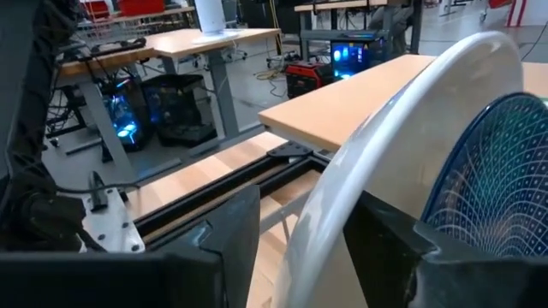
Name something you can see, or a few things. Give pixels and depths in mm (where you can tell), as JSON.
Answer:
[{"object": "white plate", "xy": [411, 112]}, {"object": "blue plate", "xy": [488, 172], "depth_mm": 131}]

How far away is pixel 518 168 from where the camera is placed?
0.447 feet

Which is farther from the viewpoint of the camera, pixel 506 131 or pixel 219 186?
pixel 219 186

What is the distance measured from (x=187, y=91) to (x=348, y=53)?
1537 millimetres

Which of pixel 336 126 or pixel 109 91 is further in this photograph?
pixel 109 91

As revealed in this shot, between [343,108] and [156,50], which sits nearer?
[343,108]

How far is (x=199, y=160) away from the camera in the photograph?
6.240ft

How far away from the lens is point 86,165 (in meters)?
2.058

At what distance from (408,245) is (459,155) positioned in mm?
81

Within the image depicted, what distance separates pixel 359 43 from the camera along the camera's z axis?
2.459 meters

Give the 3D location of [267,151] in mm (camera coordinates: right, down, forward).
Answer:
(-12, -3, 509)

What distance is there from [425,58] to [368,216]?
3.761 ft

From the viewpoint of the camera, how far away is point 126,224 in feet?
1.242

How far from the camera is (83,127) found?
2.552 m

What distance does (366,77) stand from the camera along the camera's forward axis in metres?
0.914

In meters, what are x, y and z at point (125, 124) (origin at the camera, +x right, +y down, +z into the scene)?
(-1.137, -0.222, 2.100)

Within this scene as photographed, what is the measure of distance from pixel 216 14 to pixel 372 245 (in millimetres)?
1766

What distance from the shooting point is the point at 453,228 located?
0.126 metres
